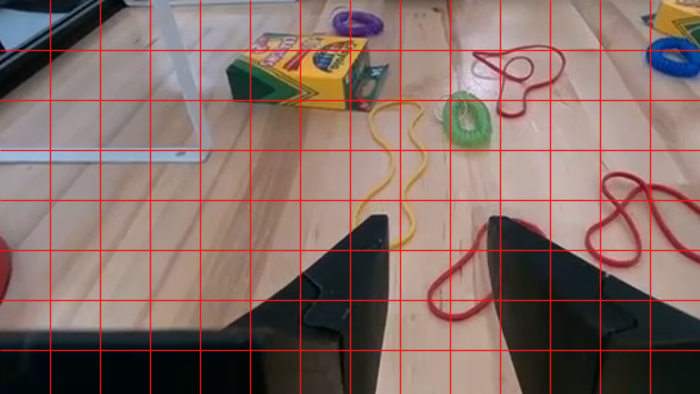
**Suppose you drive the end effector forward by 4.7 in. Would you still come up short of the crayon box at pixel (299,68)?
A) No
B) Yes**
B

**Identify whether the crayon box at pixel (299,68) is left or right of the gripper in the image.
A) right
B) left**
B

